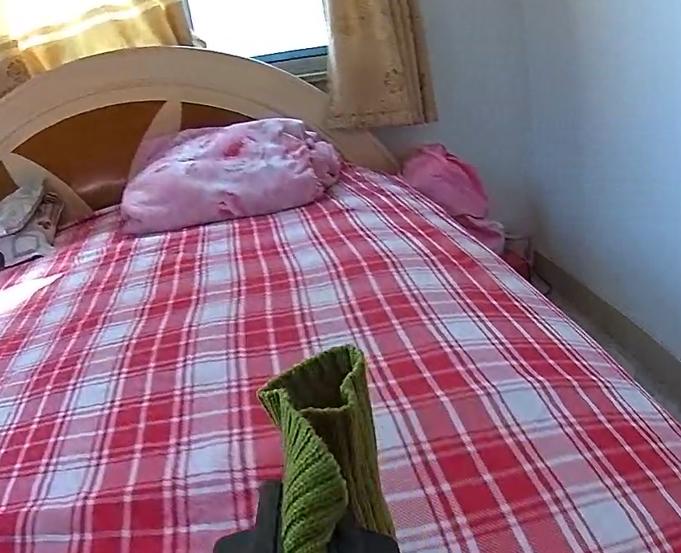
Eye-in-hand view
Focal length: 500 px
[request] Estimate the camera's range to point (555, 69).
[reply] Approximately 161.5 centimeters.
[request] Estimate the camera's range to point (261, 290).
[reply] Approximately 82.6 centimeters.
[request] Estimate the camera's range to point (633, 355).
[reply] Approximately 144.8 centimeters.
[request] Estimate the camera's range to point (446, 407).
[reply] Approximately 51.3 centimeters.
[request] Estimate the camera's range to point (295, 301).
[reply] Approximately 77.9 centimeters.
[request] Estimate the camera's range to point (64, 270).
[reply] Approximately 106.6 centimeters.
